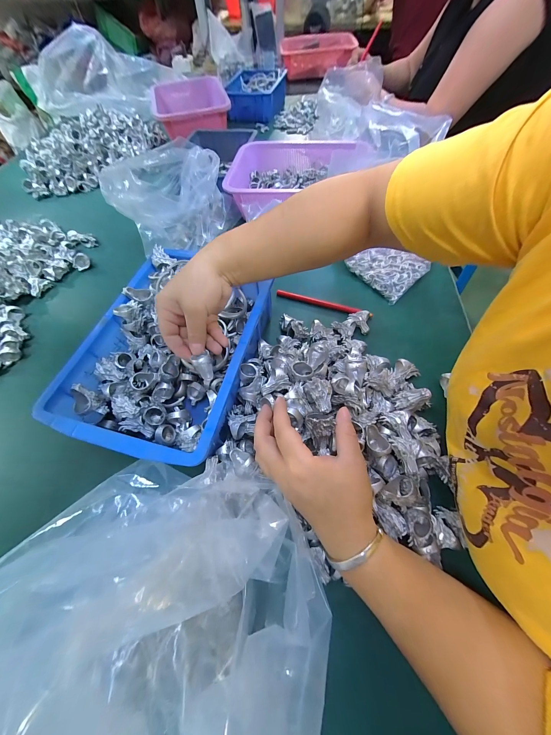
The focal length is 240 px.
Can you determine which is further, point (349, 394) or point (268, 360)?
point (268, 360)

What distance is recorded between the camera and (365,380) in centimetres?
29.7

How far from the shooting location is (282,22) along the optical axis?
1.115 m

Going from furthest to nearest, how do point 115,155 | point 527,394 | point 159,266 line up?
point 115,155
point 159,266
point 527,394

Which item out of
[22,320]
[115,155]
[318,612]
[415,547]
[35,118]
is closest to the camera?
[318,612]

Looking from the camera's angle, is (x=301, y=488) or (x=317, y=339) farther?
(x=317, y=339)

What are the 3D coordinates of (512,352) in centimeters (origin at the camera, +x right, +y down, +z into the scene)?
(19.1, -1.2, 19.5)

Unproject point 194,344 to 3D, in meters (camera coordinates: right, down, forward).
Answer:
(-0.095, -0.027, 0.282)

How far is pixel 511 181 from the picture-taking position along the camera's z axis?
0.164 metres

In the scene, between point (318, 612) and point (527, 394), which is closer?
point (527, 394)

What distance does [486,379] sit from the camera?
0.733ft

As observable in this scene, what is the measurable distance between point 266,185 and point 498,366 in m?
0.593

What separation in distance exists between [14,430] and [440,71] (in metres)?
1.232

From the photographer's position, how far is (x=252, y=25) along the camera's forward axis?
31.47 inches

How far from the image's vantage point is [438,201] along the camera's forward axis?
0.196 metres

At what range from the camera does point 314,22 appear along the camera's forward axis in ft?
2.924

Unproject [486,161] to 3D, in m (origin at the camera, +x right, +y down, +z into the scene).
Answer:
(0.149, -0.146, 0.171)

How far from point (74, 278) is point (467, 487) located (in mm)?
710

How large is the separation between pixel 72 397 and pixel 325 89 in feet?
2.834

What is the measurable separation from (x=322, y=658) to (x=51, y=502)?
1.081ft

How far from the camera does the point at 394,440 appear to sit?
0.264m

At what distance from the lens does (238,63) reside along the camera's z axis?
85.0 cm

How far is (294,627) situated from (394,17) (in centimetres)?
211.7
